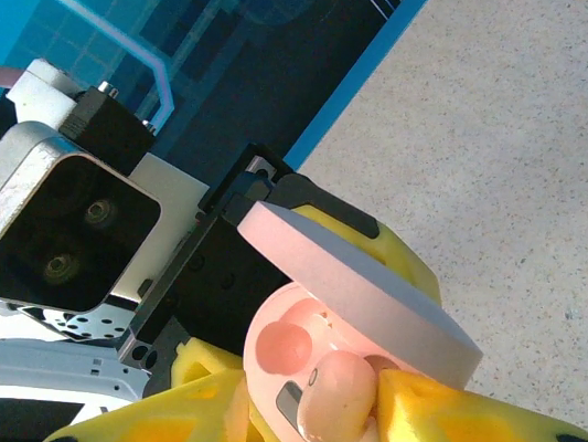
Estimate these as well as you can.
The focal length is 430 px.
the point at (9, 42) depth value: 0.554 meters
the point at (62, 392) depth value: 0.404 meters
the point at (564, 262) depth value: 0.370 meters
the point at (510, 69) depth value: 0.500 meters
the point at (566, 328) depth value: 0.346 meters
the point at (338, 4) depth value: 0.695 meters
